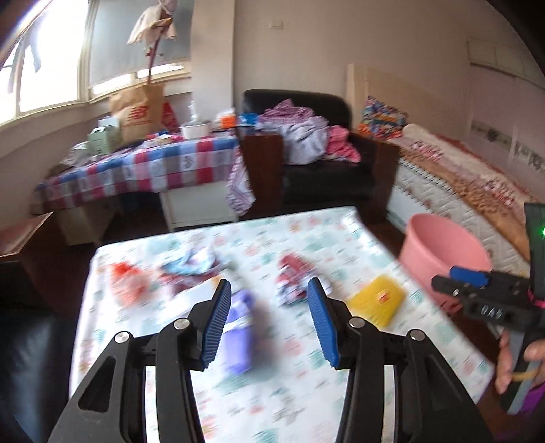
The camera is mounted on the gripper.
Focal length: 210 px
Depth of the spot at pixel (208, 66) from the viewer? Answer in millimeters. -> 1046 mm
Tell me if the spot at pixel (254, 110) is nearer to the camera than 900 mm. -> no
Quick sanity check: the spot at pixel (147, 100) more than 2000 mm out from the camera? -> no
